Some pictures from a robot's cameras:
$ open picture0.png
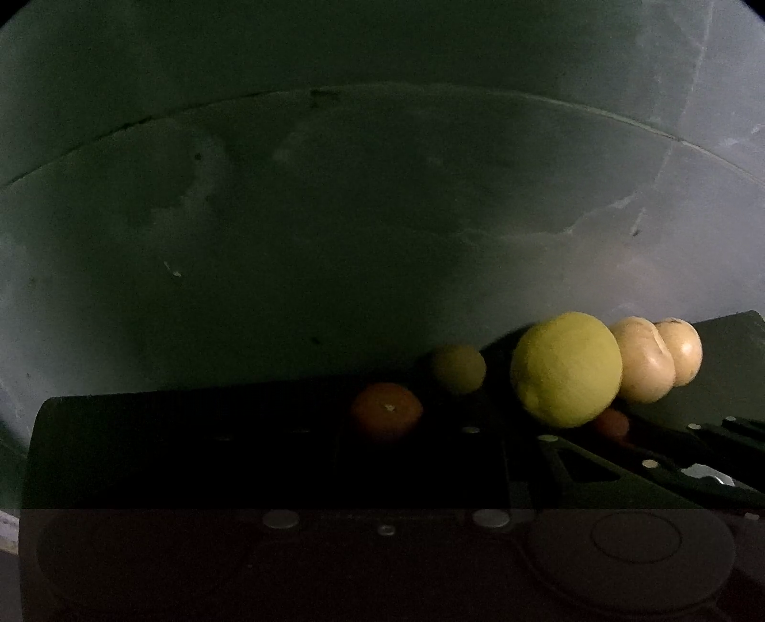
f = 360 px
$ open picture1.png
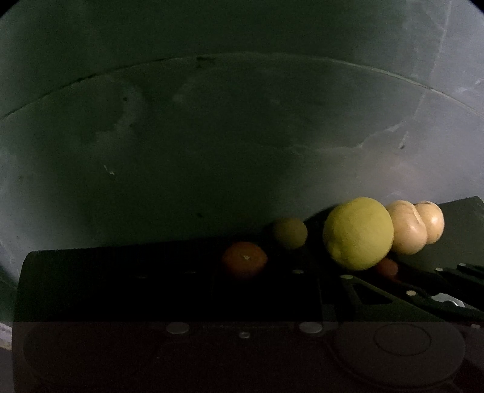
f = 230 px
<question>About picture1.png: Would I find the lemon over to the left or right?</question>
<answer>right</answer>
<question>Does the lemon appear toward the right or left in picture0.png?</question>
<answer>right</answer>
